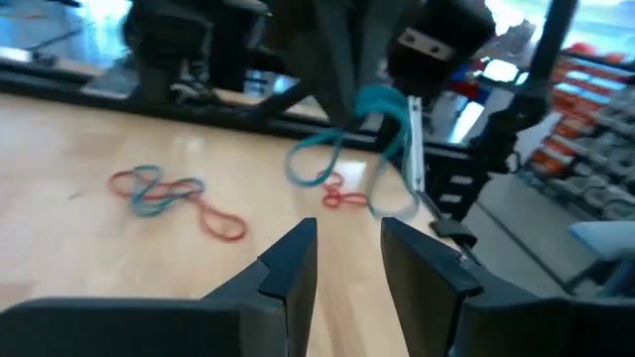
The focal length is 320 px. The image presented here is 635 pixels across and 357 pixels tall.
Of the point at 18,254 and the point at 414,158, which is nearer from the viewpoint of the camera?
the point at 18,254

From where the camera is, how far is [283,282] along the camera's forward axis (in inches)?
2.51

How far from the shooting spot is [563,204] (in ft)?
9.282

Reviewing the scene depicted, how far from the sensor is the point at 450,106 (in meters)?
3.837

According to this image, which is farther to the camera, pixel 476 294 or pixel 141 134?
pixel 141 134

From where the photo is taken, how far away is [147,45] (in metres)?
0.394

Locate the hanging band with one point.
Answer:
[333, 148]

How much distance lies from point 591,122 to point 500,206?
1.169 m

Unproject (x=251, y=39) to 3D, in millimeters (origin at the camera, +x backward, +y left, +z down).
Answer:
(-741, 159, -330)

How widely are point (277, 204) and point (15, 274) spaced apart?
20.7cm

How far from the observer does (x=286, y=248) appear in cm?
8.0

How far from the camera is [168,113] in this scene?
437mm

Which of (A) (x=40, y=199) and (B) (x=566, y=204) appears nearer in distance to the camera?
(A) (x=40, y=199)

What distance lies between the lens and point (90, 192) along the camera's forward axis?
28.2 cm

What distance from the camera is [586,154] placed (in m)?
2.719

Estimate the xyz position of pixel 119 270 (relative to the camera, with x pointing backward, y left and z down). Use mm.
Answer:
(-224, 141, 62)

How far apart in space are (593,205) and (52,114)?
3395mm
